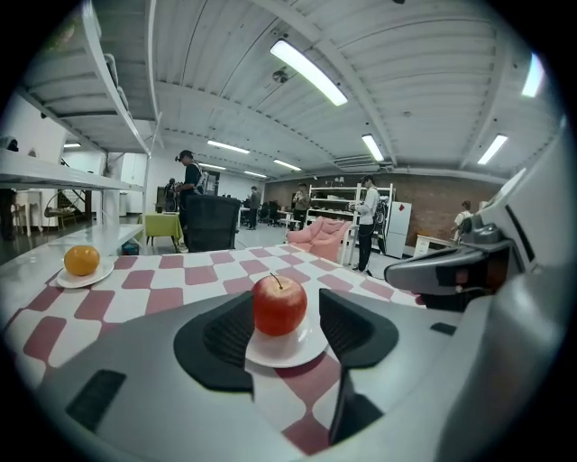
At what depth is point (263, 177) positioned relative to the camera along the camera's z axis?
573.0 cm

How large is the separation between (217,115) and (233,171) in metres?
2.807

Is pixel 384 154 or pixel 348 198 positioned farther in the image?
pixel 348 198

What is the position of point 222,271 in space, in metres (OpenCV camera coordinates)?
(-0.161, 0.107, 0.306)

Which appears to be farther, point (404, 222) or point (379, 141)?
point (404, 222)

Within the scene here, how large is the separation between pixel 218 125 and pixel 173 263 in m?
3.804

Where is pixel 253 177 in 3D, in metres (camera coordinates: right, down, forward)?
(-1.455, -2.142, 5.501)

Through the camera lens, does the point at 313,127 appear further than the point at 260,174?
No

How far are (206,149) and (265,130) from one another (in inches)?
93.17

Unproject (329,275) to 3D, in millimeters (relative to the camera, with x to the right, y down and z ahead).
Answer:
(115, 134, 356)

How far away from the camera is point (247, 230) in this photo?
4402 millimetres

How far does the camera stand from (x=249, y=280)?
0.290 meters

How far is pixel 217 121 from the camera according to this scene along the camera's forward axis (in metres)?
2.483

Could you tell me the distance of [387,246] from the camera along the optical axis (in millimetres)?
3341

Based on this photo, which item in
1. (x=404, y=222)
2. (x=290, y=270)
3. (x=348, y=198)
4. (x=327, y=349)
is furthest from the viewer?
(x=348, y=198)

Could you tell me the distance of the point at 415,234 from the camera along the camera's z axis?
319.0 centimetres

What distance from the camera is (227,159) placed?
4790 millimetres

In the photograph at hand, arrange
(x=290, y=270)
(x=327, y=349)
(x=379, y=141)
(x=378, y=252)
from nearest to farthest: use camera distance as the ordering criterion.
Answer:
(x=327, y=349) → (x=290, y=270) → (x=379, y=141) → (x=378, y=252)

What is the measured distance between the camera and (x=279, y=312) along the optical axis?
14.1 cm

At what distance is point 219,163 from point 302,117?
3.645 metres

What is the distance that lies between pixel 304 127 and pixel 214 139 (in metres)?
2.711

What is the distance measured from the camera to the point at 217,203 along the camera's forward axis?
1118 millimetres

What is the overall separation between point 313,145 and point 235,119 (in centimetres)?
213.2
